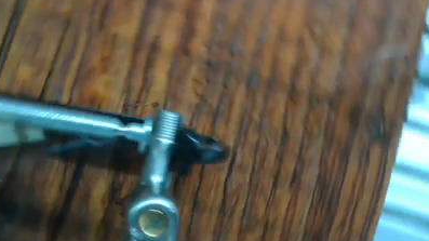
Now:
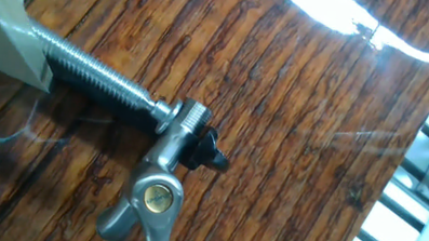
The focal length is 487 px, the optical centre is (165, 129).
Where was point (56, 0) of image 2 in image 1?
[25, 52]
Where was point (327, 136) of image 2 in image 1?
[331, 82]
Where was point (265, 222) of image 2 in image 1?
[295, 188]
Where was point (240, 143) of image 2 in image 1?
[244, 120]
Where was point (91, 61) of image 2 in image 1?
[55, 111]
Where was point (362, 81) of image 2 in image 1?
[348, 14]
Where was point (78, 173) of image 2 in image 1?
[101, 201]
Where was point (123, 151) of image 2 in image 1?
[135, 166]
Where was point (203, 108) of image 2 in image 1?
[176, 114]
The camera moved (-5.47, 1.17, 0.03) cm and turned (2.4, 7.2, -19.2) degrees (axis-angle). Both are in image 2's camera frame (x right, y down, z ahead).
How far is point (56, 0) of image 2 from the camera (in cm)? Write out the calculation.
In image 1: (25, 52)
Lens distortion: small
Without the rotation = (25, 52) rotated by (-2.4, -7.2, 19.2) degrees = (-10, 16)
Parallax in x = -10 - 56 = -66 px
Pixels from centre = -10 - 165 = -175 px
Depth = (focal length * move right - pixels from centre * move ahead) / parallax = (487 * (-5.47) - (-175) * 0.03) / (-66) = (-2663.89 - (-5.25)) / (-66) = -2658.64 / (-66) = 40.3 cm
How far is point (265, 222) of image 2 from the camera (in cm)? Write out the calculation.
In image 1: (295, 188)
Lens distortion: small
Without the rotation = (295, 188) rotated by (-2.4, -7.2, 19.2) degrees = (204, 236)
Parallax in x = 204 - 265 = -61 px
Pixels from centre = 204 - 165 = 39 px
Depth = (focal length * move right - pixels from centre * move ahead) / parallax = (487 * (-5.47) - 39 * 0.03) / (-61) = (-2663.89 - 1.17) / (-61) = -2665.06 / (-61) = 43.7 cm
